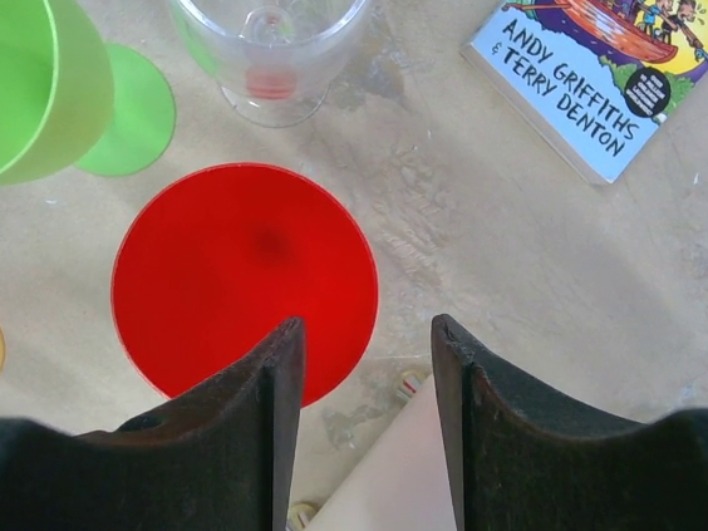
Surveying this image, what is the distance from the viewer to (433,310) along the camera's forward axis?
1.124ft

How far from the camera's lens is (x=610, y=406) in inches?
14.92

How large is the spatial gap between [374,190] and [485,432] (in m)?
0.255

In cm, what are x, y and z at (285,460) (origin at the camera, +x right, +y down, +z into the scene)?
(-1.6, 4.5, 11.3)

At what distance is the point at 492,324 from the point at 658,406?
166 millimetres

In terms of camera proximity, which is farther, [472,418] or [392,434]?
[392,434]

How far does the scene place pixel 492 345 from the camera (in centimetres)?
35.5

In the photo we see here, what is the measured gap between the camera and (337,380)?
167 millimetres

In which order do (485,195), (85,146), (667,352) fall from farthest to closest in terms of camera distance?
1. (667,352)
2. (485,195)
3. (85,146)

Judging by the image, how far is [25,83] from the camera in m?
0.223

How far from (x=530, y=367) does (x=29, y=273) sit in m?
0.341

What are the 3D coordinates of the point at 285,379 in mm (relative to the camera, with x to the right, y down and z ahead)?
(-16, 26, 113)

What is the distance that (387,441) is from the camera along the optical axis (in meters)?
0.264

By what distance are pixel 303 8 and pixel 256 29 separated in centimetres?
3.1

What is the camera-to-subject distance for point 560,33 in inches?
11.79

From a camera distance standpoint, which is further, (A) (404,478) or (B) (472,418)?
(A) (404,478)

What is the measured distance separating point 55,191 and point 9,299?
0.073 metres

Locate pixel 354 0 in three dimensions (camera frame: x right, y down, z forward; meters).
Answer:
(0.000, -0.072, 0.133)

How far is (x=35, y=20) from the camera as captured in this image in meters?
0.193

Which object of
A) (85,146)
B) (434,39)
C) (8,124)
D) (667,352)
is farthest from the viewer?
(667,352)

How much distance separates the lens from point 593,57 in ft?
0.997

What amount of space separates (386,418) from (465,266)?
122 mm
